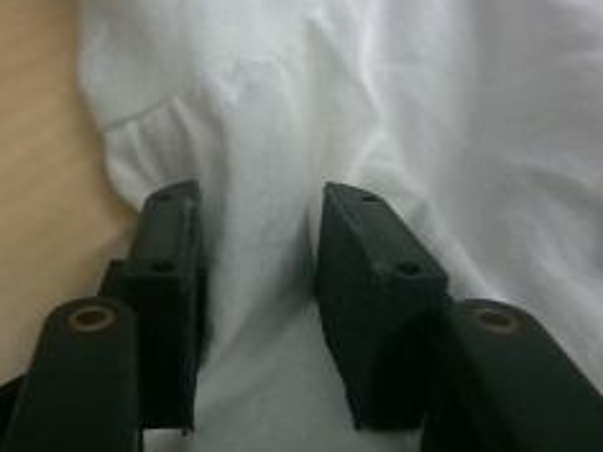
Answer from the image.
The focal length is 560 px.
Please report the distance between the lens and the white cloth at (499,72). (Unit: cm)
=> 15.9 centimetres
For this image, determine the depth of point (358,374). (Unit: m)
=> 0.082 metres
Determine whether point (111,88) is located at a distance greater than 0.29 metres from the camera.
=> No
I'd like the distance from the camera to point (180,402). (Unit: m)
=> 0.078 metres
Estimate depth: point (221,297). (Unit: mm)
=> 93 millimetres
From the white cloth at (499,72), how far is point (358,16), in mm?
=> 42 millimetres
